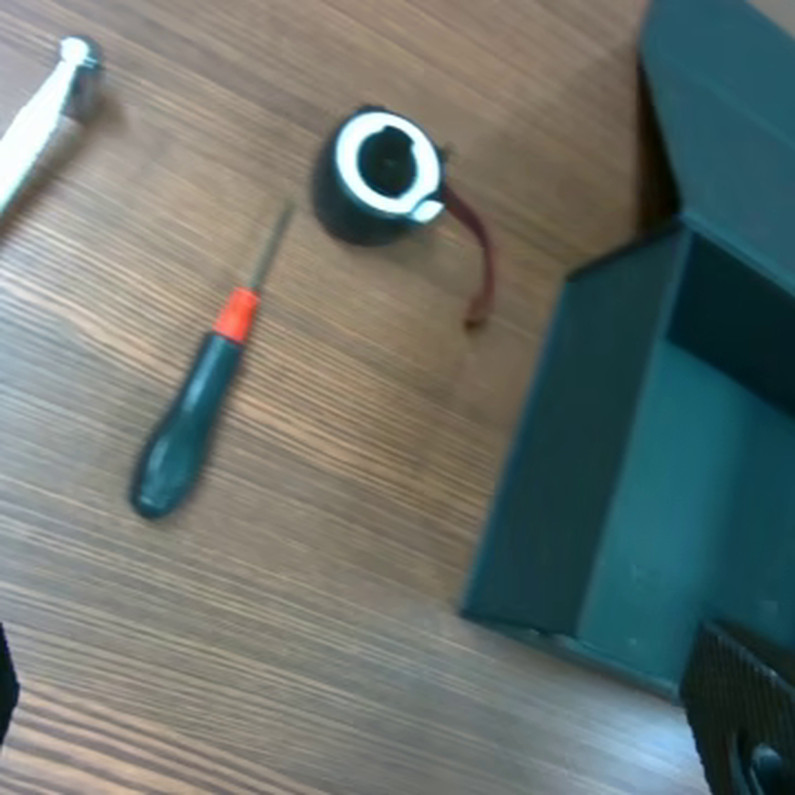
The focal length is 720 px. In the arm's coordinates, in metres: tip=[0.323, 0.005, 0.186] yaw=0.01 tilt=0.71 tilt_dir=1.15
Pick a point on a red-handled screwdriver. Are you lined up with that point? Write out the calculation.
Red-handled screwdriver: pixel (173, 453)
Where the gripper would land if lowered straight down: (175, 567)
Error right in the image ≈ -0.005 m
Error up in the image ≈ 0.044 m
Image right, in the arm's axes = (cos(yaw), sin(yaw)) = (cos(0.01), sin(0.01)) = (1.000, 0.010)
Image up, in the arm's axes = (-sin(yaw), cos(yaw)) = (-0.010, 1.000)
Move = error right × image right + error up × image up = -0.005 × (1.000, 0.010) + 0.044 × (-0.010, 1.000) = (-0.005, 0.044) m
New position = tip + move = (0.323, 0.005) + (-0.005, 0.044) = (0.318, 0.049) m
Length of the move = √((-0.005)² + 0.044²) = 0.044 m
Lined up (within 0.02 m)? 0.044 ≥ 0.02, so no
